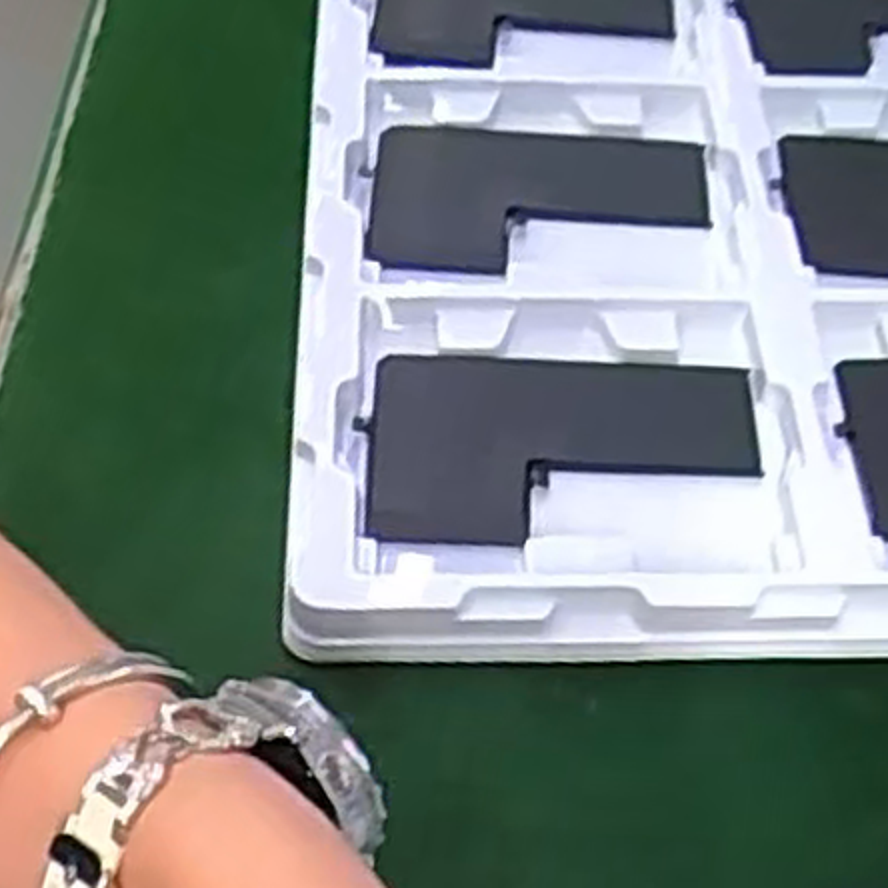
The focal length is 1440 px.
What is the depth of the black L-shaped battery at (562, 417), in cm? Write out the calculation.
Edges: (368, 447), (759, 463)
Physical size ~ 10.8 cm
Size in the image = sqrt((759 - 368)**2 + (463 - 447)**2) = 391 px
Depth = focal length * physical size / size in the image = 1440 * 10.8 / 391 = 39.8 cm
